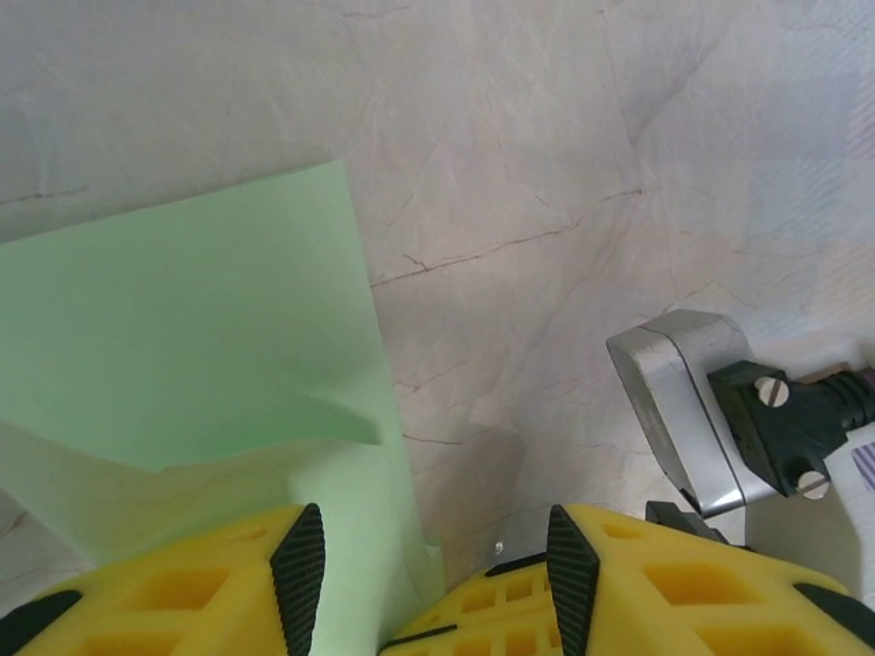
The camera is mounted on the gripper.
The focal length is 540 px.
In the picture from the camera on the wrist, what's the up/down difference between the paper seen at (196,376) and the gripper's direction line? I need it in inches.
Up 0.9 inches
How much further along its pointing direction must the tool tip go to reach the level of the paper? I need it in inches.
0.6 inches
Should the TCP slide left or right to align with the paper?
Left
